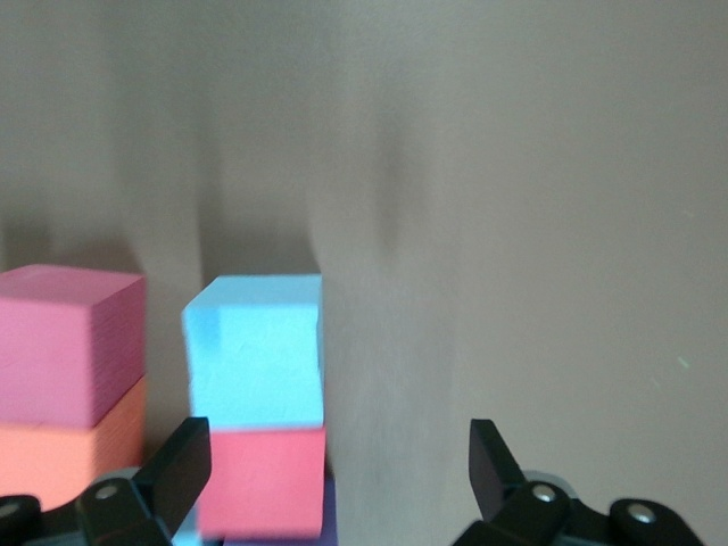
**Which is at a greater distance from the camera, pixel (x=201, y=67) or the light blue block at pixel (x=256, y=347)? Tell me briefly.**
Pixel (x=201, y=67) is further.

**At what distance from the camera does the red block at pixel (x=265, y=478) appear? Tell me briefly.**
About 20.4 centimetres.

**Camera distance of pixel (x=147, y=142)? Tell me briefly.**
Around 22.7 centimetres.

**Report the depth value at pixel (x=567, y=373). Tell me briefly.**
Maybe 27.9 centimetres.

